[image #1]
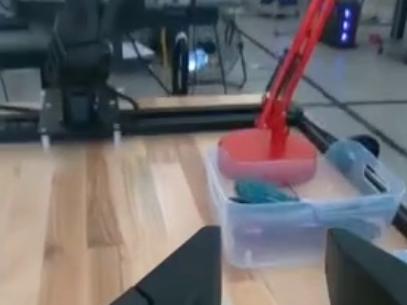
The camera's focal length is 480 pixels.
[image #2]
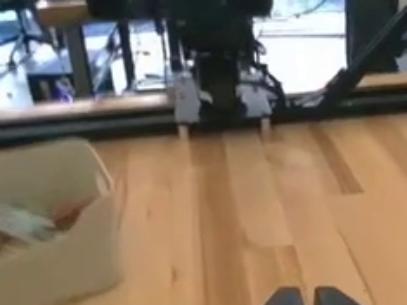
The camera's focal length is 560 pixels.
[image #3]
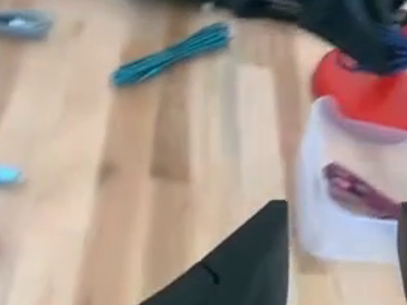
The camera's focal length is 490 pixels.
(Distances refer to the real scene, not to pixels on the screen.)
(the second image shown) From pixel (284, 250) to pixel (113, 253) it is 14 centimeters.
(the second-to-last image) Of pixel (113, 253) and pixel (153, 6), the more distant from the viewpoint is pixel (153, 6).
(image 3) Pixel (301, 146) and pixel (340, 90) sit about 10 centimeters from each other.
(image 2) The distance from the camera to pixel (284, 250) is 48 centimeters.
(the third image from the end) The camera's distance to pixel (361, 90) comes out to 383 centimeters.
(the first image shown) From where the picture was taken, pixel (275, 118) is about 67 centimeters away.
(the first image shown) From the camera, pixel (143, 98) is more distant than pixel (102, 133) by 17 centimeters.
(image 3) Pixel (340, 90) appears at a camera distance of 56 centimeters.
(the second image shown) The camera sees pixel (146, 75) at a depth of 322 centimeters.
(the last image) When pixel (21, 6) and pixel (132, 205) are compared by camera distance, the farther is pixel (21, 6).
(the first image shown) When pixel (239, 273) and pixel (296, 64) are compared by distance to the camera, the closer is pixel (239, 273).
